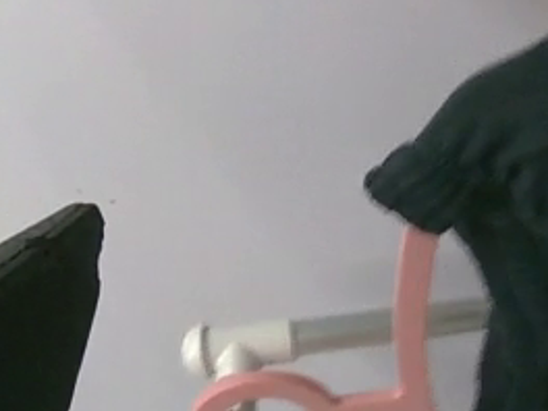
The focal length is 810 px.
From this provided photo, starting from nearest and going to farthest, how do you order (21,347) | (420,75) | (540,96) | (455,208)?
(21,347), (540,96), (455,208), (420,75)

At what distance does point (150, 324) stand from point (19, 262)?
0.56m

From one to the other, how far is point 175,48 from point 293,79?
0.322ft

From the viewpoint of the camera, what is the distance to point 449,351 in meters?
0.64

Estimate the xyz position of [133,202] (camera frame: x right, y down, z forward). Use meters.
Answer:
(-0.110, -0.004, 0.659)

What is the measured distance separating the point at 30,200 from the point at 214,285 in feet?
0.53

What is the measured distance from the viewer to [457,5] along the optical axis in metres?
0.62

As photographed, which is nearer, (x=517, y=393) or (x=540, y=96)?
(x=540, y=96)

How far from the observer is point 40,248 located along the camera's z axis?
12.5 cm

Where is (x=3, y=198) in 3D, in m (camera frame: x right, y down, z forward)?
(-0.215, -0.007, 0.669)

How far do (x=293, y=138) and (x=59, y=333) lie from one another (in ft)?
1.70

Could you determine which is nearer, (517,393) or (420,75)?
(517,393)

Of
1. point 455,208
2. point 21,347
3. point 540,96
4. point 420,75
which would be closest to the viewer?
point 21,347

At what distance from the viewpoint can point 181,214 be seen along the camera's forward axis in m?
0.66

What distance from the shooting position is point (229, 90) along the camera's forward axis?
0.65m

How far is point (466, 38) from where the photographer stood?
625 mm

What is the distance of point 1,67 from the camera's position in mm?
663

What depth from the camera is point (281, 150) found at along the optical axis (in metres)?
0.65

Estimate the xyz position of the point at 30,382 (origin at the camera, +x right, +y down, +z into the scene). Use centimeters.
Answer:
(-3.4, 2.5, 12.1)

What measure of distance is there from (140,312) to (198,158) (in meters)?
0.13

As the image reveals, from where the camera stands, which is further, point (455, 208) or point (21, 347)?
point (455, 208)

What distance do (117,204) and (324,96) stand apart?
0.610 feet

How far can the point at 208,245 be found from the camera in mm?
656
